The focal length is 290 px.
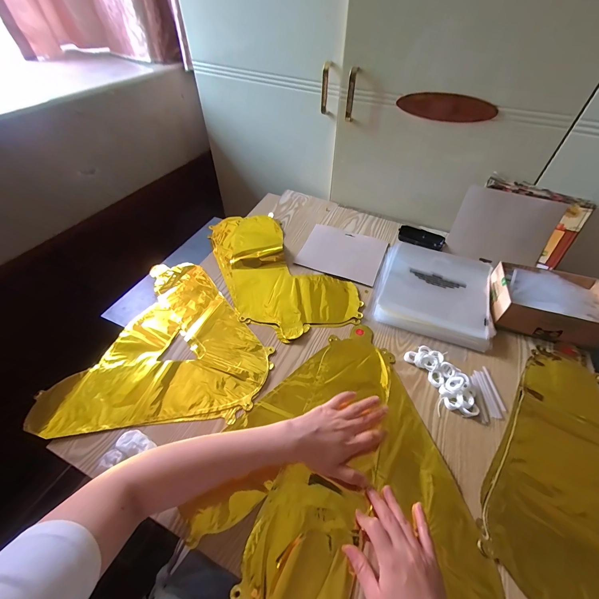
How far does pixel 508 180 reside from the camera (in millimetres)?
660

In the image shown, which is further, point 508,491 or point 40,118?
point 40,118

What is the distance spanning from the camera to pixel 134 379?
1.641 ft

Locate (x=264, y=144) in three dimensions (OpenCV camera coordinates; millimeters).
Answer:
(-146, -640, 1198)

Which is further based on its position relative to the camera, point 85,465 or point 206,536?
point 85,465

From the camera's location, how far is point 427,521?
1.213ft

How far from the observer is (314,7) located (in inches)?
42.51

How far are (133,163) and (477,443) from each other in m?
1.24

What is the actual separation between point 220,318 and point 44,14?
66.06 inches

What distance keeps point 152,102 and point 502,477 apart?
4.279 feet

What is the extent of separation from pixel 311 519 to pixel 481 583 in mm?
206

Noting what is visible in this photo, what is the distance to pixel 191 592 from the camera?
432 mm

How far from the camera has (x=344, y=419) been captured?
42.3 cm

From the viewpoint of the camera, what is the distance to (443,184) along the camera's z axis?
741 millimetres

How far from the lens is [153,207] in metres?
0.99

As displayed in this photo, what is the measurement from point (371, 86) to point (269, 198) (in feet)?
1.25

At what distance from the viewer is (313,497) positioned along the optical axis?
0.39 m

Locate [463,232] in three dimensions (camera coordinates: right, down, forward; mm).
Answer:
(395, -162, 699)

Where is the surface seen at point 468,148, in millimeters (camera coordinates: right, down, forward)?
(387, -346, 665)

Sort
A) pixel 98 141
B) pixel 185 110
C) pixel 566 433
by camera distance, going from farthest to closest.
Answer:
1. pixel 185 110
2. pixel 98 141
3. pixel 566 433

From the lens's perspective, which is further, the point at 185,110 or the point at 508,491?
the point at 185,110

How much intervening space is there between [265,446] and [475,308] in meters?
0.47

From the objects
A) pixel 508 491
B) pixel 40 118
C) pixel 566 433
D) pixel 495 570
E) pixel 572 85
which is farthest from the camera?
pixel 40 118
